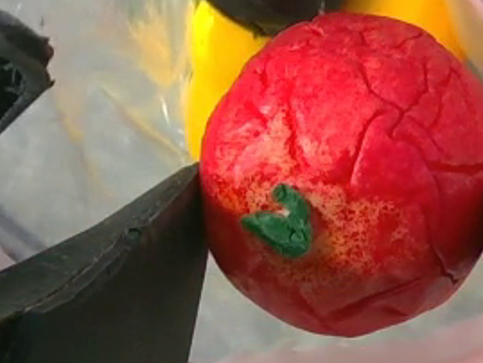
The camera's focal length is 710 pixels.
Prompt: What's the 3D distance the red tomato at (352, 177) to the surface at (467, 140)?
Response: approx 2.4 cm

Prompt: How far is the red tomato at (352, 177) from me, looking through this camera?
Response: 12.3 cm or so.

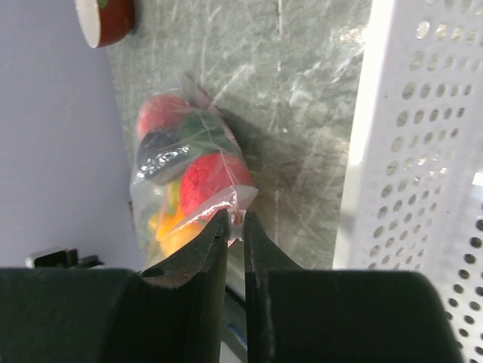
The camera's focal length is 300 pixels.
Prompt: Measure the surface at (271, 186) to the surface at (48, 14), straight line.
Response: ~57.7 cm

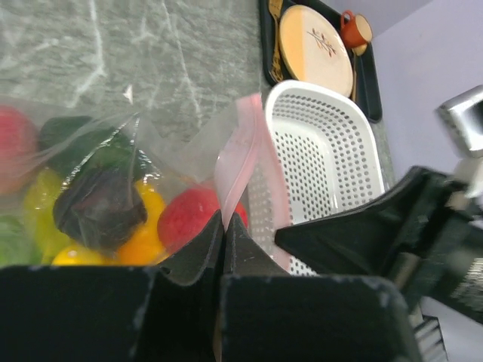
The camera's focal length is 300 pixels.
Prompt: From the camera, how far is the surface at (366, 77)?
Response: The camera is 69.3 cm from the surface at (366, 77).

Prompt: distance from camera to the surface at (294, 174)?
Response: 48.8 cm, roughly.

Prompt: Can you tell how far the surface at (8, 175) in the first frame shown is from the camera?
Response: About 52.4 cm.

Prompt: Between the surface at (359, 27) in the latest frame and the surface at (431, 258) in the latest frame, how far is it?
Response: Around 60.1 cm, point to point.

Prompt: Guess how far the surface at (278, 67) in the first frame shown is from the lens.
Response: Close to 13.4 cm.

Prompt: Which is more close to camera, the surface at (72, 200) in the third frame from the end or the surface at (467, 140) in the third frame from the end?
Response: Pretty sure it's the surface at (467, 140) in the third frame from the end.

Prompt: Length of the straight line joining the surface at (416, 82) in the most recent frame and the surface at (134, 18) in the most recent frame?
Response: approx 63.7 cm

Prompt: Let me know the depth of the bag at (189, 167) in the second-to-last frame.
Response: Roughly 28.3 cm from the viewpoint.

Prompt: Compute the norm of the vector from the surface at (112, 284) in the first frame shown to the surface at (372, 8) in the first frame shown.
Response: It comes to 15.4 cm.

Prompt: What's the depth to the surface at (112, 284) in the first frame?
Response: Around 10.1 cm.

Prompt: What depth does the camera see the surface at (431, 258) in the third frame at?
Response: Approximately 16.9 cm.

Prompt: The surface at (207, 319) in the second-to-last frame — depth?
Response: 8.2 cm or so.

